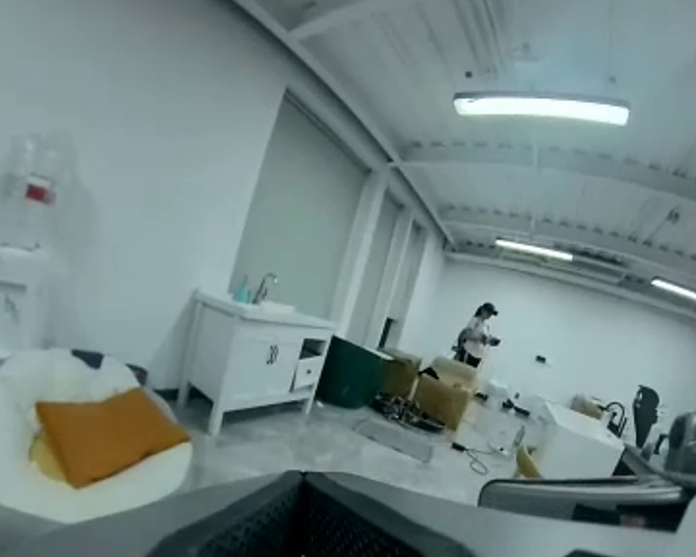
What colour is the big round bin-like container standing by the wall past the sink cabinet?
Dark green
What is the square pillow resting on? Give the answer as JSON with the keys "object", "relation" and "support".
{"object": "pillow", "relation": "on", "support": "white round-shaped chair"}
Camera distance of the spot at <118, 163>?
Roughly 1.2m
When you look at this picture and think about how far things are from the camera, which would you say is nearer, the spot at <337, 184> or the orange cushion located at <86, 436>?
The orange cushion located at <86, 436>
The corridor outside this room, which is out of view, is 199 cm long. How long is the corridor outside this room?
The corridor outside this room is 199 cm long.
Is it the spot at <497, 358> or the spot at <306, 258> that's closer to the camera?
The spot at <306, 258>
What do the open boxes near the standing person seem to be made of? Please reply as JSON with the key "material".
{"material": "cardboard"}
